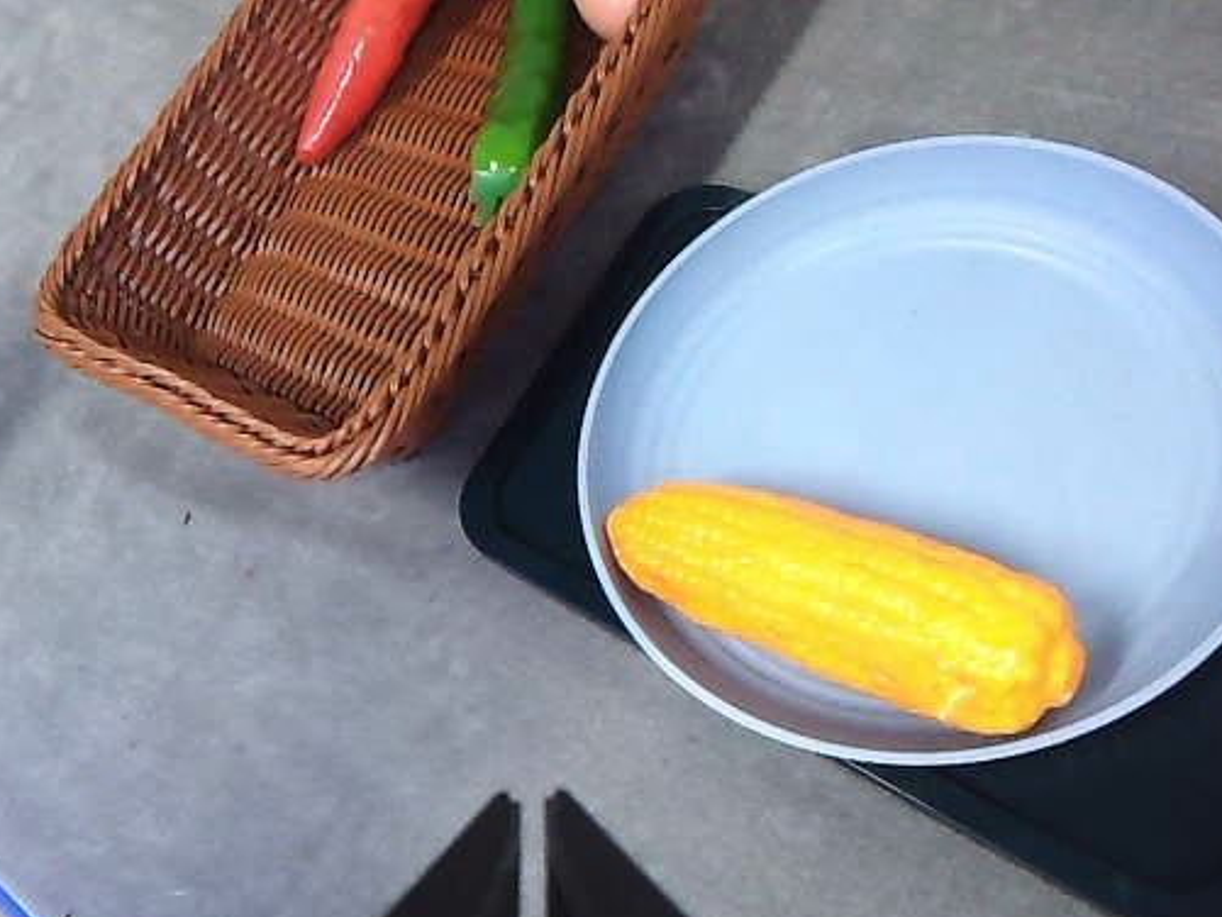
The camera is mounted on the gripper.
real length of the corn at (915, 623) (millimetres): 135
